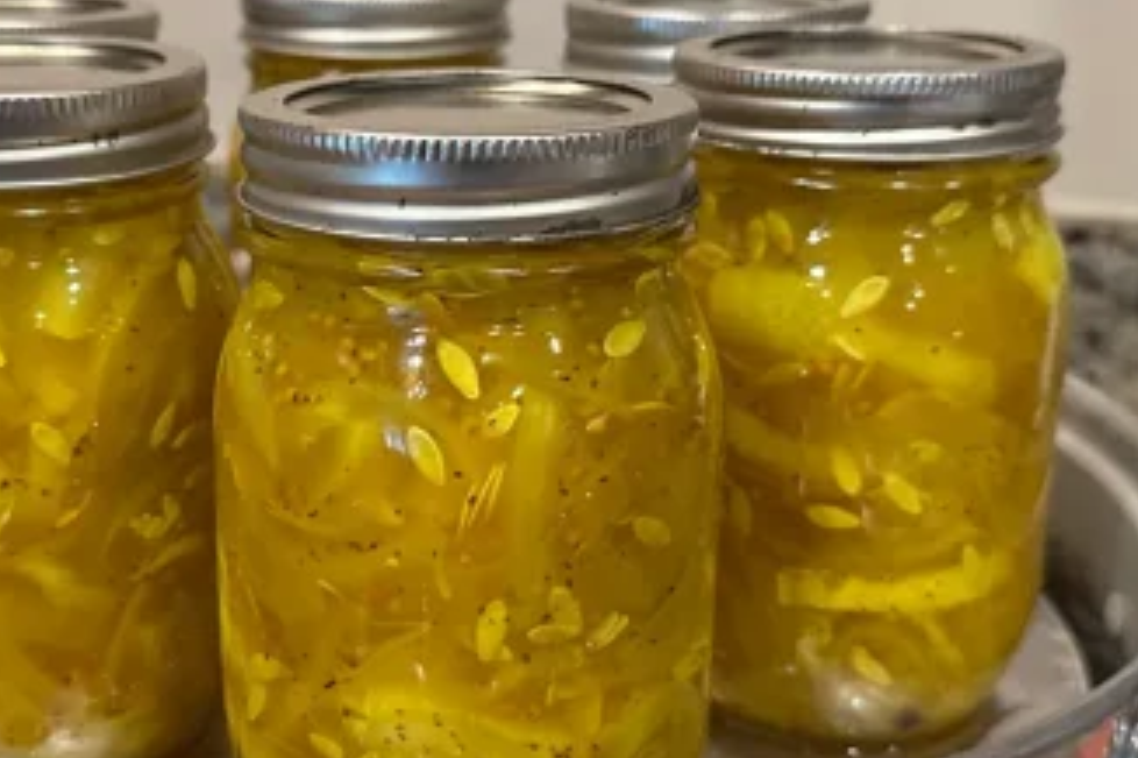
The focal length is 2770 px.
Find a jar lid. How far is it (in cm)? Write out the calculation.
Position in the image: (469, 155)
Edges: (242, 155), (689, 155)
Span in pixels = 689 - 242 = 447 px
Actual span: about 6.9 cm
Distance from the camera = focal length * actual span / span in pixels = 2770 * 6.9 / 447 = 42.8 cm
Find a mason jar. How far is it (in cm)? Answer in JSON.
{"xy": [469, 455], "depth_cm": 43.9}
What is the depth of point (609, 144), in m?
0.428
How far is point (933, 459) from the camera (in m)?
0.499
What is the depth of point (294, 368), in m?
0.449
